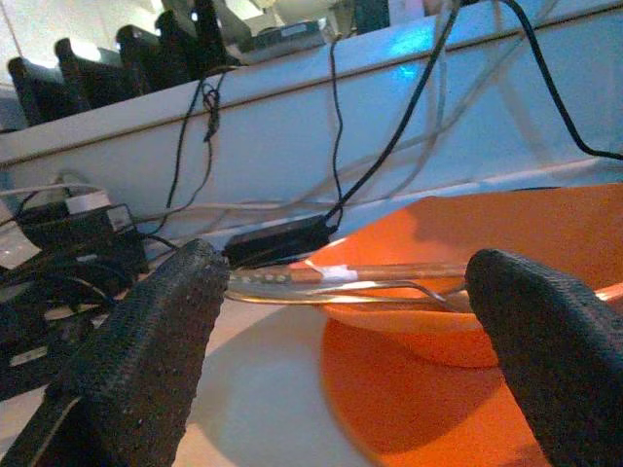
- Estimate how far from the lens the surface at (214, 257) is.
- 10.1 cm
- Which is nearest the camera out of the surface at (24, 315) and the surface at (74, 233)?
- The surface at (24, 315)
- How far away does the surface at (410, 382) sit from the point where this was shot?
- 19.4 cm
- How far away does the surface at (469, 103) sit from the point where this was shot?
- 48.1 cm
- I need to know which of the surface at (265, 203) and the surface at (428, 229) is farther from the camera.
- The surface at (265, 203)
- What is the distance between the surface at (24, 315) and the surface at (214, 257), measured point to point?
- 30.3 cm
